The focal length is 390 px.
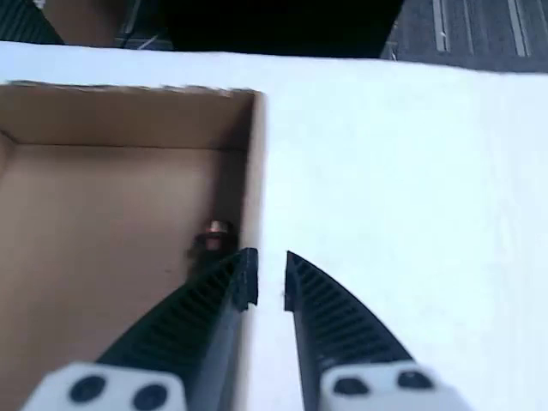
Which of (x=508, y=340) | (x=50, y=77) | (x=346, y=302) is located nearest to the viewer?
(x=346, y=302)

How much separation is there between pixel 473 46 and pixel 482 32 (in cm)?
6.5

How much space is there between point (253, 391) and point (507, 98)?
218mm

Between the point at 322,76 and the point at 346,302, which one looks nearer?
the point at 346,302

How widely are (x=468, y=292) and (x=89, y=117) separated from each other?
0.214 metres

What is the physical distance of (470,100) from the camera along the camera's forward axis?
23.1 cm

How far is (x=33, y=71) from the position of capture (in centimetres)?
25.1

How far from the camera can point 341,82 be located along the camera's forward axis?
0.786 feet

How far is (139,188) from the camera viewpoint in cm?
22.1

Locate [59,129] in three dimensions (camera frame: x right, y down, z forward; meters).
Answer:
(-0.120, -0.043, 0.219)

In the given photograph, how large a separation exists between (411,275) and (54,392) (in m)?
0.163

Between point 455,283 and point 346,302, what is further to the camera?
point 455,283

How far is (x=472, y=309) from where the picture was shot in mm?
185

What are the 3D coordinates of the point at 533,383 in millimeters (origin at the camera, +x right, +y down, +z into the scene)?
(118, 81, 173)

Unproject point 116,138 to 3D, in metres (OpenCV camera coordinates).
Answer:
(-0.091, -0.038, 0.225)

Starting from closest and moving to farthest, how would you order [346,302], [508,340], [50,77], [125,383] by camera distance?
1. [125,383]
2. [346,302]
3. [508,340]
4. [50,77]

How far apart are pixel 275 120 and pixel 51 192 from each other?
134 mm

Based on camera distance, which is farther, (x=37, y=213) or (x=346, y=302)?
(x=37, y=213)

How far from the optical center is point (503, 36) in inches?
45.45

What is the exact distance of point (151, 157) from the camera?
0.229 metres

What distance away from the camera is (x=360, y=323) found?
97 mm

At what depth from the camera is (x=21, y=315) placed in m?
0.195

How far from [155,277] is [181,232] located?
0.087 ft
